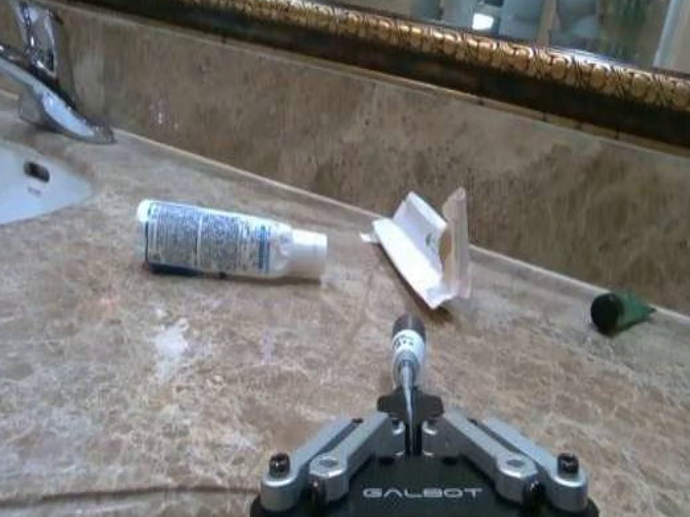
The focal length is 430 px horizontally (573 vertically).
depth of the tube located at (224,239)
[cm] 32.1 cm.
